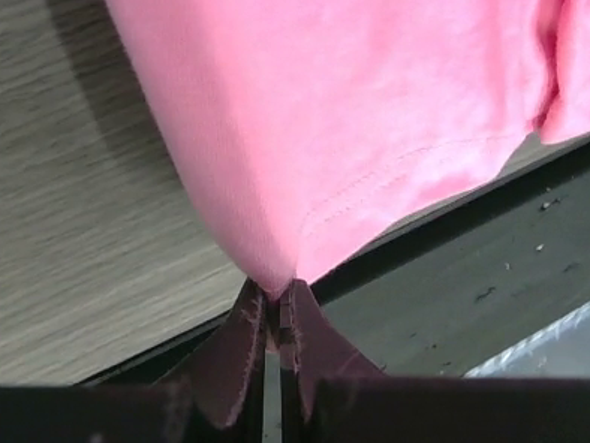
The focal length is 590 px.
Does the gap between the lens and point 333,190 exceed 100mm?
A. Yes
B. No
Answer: A
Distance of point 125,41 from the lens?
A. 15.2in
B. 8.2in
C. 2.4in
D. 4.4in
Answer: D
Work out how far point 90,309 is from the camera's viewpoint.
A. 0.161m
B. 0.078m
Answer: A
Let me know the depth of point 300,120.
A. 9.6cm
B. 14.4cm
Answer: B
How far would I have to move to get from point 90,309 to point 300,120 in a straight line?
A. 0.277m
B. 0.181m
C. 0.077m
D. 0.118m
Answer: C
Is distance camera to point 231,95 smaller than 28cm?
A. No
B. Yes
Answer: B
